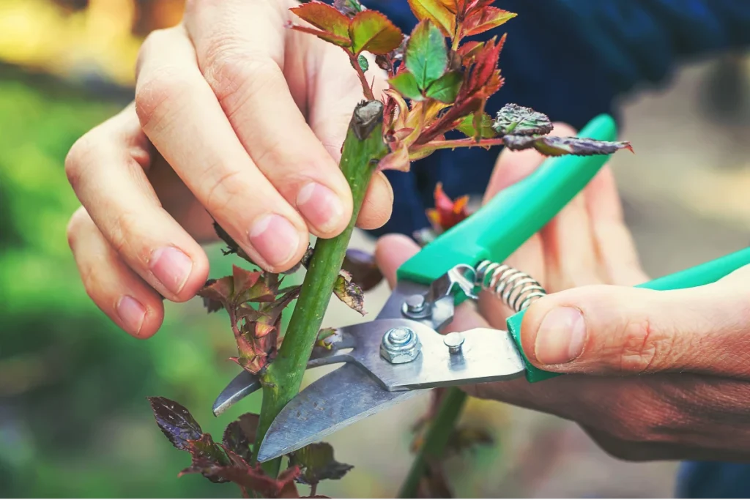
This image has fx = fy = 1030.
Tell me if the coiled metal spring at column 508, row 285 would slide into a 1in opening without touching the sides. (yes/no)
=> yes
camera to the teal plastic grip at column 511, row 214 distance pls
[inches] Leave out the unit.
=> 15.3
